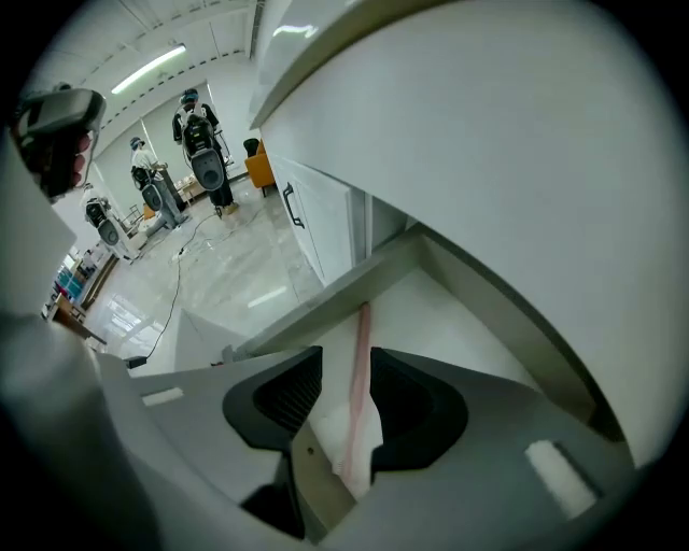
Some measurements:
How far off is the surface at <481, 236> from the surface at <361, 242>?
Answer: Looks like 0.125 m.
which of the surface at <266, 314> and the surface at <361, 242> does the camera see from farther away
Answer: That would be the surface at <266, 314>.
The surface at <317, 191> vs the surface at <394, 166>: is the first one farther from the camera?
Answer: yes
Could you check which is nearer to the camera, the surface at <256, 298> or the surface at <204, 250>?
Answer: That would be the surface at <256, 298>.
Distance between the surface at <204, 250> and the surface at <256, 298> please
Answer: About 1.059 m.
For this image, determine the depth of the surface at <481, 236>.
Answer: Around 0.052 m.
Estimate the true distance between the surface at <317, 191> and the surface at <266, 314>.
Answer: My estimate is 0.767 m.
